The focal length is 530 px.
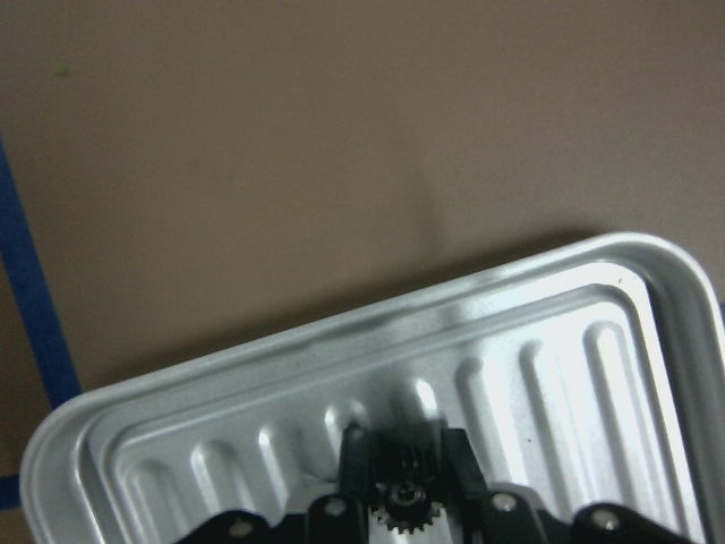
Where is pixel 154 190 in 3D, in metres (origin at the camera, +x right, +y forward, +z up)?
(-0.060, 0.151, 0.023)

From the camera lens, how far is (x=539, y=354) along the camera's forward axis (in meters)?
0.157

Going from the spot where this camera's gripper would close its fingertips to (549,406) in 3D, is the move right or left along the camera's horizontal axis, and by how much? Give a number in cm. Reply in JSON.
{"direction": "right", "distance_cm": 4.4}

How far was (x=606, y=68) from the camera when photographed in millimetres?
154

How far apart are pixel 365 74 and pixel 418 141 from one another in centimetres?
2.4

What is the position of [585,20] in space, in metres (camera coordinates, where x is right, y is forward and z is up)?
(0.064, 0.153, 0.073)

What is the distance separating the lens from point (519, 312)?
156 millimetres

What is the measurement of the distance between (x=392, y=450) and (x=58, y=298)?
0.351 ft

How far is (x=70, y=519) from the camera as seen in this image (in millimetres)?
149

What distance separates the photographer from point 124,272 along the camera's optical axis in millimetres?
152

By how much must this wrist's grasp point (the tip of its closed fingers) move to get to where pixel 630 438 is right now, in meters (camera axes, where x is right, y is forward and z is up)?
(0.070, 0.001, 0.007)

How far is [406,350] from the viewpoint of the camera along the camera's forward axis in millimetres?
155

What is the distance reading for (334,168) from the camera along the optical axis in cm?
15.3

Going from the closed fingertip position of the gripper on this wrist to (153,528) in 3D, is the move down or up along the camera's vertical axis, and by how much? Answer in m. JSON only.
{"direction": "down", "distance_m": 0.019}

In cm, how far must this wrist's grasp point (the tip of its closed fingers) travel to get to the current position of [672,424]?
8.4

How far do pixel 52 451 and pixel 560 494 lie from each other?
0.485ft

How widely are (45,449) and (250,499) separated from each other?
0.058 m

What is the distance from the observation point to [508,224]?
15.7cm

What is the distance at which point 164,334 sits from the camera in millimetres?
155

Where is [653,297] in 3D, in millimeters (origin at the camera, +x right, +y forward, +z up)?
(87, 158, -8)

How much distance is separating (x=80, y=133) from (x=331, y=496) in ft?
0.391

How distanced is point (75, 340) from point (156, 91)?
7.6 cm
